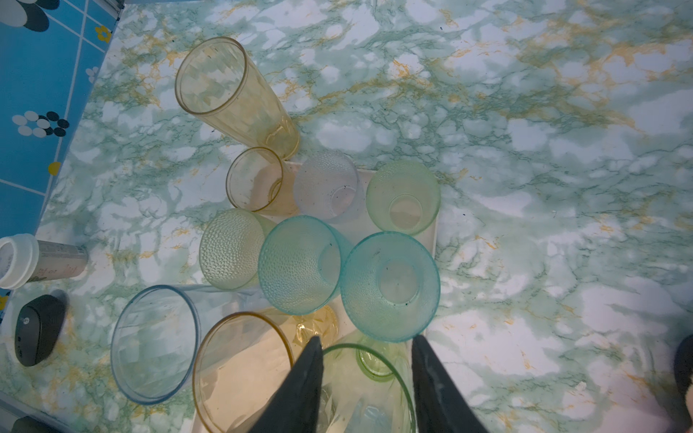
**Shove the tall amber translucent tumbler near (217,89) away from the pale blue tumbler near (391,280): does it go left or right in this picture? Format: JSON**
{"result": "left"}

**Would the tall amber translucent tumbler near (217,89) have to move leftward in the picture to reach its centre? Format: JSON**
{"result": "no"}

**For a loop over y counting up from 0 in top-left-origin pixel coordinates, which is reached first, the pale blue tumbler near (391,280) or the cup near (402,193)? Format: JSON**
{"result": "the cup"}

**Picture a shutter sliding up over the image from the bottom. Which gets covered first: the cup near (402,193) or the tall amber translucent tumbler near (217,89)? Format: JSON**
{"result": "the cup"}

